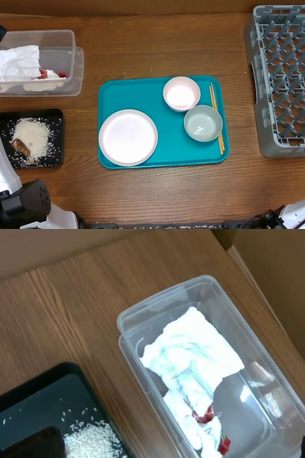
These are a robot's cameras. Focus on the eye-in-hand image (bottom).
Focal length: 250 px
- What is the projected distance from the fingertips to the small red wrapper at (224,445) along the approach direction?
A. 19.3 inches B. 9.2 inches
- B
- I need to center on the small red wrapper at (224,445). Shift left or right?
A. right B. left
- A
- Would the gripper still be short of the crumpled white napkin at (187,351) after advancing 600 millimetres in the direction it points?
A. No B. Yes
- A
